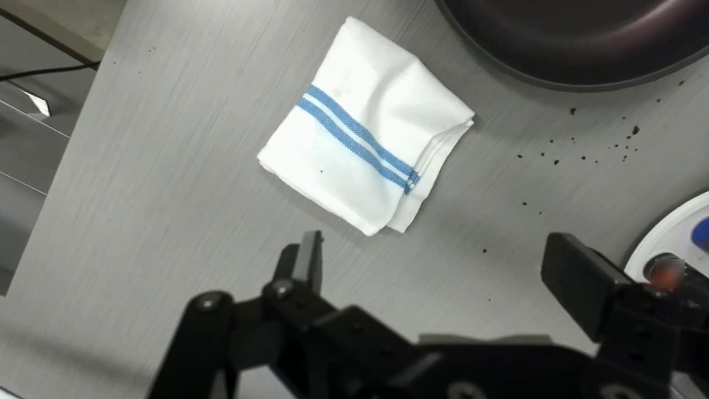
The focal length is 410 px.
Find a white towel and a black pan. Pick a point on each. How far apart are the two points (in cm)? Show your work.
White towel: pixel (358, 148), depth ≈ 38.9 cm
Black pan: pixel (574, 45), depth ≈ 36.2 cm
Difference in the image plane ≈ 21.2 cm
Depth difference = 38.9 - 36.2 = 2.7 cm
Straight-line distance = √(difference in the image plane² + depth difference²) = √(21.2² + 2.7²) = 21.4 cm
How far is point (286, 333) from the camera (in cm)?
11.2
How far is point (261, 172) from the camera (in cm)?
42.0
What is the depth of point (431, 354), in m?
0.084
